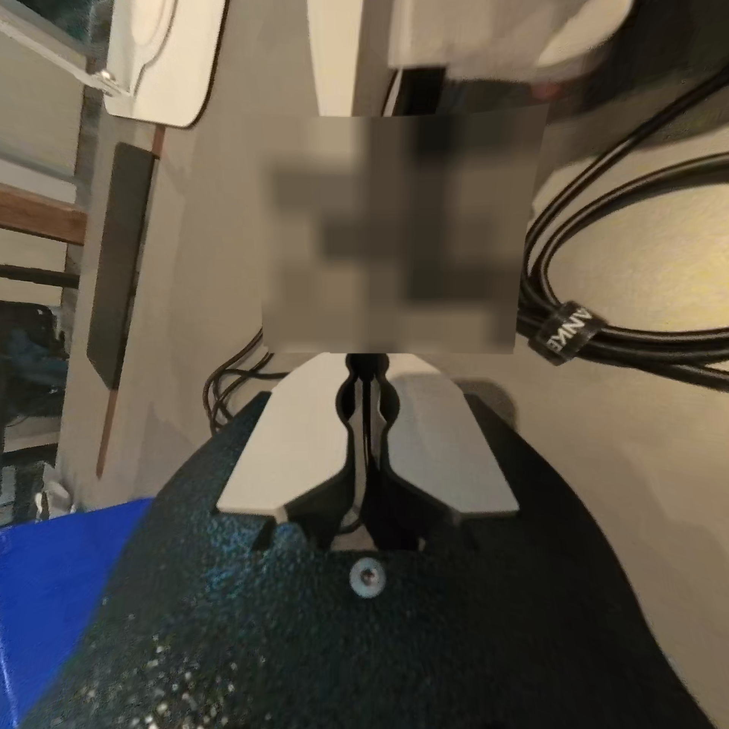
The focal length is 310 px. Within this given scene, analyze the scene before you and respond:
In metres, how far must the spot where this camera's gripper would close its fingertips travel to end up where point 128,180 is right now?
0.343

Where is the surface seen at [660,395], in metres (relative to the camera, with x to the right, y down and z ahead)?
(0.089, 0.009, 0.092)

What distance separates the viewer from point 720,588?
0.282 ft

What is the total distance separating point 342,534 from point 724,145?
20.3cm

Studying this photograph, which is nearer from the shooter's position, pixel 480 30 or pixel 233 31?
pixel 480 30

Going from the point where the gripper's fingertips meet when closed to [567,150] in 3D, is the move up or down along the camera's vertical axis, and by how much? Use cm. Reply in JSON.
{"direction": "up", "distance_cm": 6.4}

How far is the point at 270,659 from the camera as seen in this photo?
0.041 metres

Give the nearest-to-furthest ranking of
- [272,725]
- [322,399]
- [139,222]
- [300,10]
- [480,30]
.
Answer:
[272,725] < [480,30] < [322,399] < [300,10] < [139,222]

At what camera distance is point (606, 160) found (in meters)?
0.096

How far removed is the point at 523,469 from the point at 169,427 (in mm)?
293

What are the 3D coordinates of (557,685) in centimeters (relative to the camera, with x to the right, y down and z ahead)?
(2.5, 4.1, 4.0)

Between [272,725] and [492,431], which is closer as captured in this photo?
[272,725]

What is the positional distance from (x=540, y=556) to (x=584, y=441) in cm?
6.4

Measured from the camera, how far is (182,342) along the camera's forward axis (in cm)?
25.5

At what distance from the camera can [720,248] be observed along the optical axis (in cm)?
8.5

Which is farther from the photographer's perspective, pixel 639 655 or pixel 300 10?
pixel 300 10

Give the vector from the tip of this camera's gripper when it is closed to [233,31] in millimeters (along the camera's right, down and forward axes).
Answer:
(-90, -217, 64)

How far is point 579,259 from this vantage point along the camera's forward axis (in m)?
0.103

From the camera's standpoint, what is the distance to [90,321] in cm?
38.5

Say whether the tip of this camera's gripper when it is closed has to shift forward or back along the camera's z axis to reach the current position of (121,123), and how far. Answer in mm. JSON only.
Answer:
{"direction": "forward", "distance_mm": 175}

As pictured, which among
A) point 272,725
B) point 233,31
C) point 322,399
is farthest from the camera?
point 233,31

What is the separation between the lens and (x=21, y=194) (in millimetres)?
1599

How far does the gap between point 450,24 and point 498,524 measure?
3.97 inches

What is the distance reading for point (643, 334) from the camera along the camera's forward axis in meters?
0.091

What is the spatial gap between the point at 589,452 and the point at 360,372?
0.085 meters

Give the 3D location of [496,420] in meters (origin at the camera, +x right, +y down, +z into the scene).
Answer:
(0.037, 0.016, 0.086)

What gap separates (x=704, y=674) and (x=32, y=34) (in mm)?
4018
